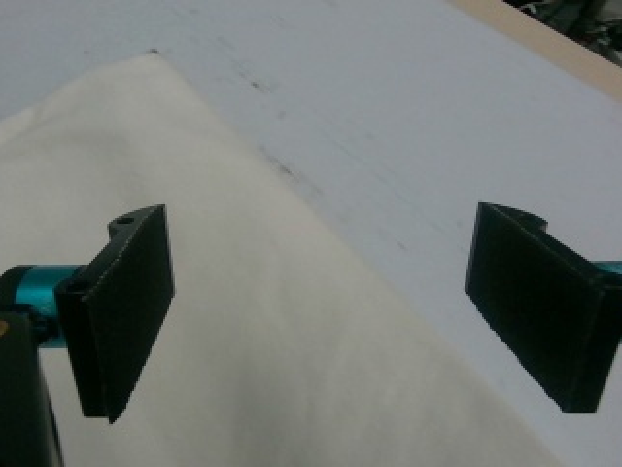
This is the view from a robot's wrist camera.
Please compute the straight-line distance between the cloth at column 255, row 331 and the surface at column 187, row 49. roughly 0.210m
Please compute the straight-line distance between the surface at column 486, row 403 and the surface at column 516, row 220. roughly 0.123m
Please compute the straight-line distance between the surface at column 49, row 290 and the surface at column 321, row 327. roughly 0.133m
Please compute the straight-line distance between the surface at column 278, row 222 and the surface at column 125, row 263. roughly 0.142m
Would you say the cloth at column 255, row 331 sits under 0.09m away from the camera? no
How far away from the viewer does the surface at column 486, row 403 sit? roughly 0.186m
camera to the surface at column 278, row 222 distance pls roughly 0.219m
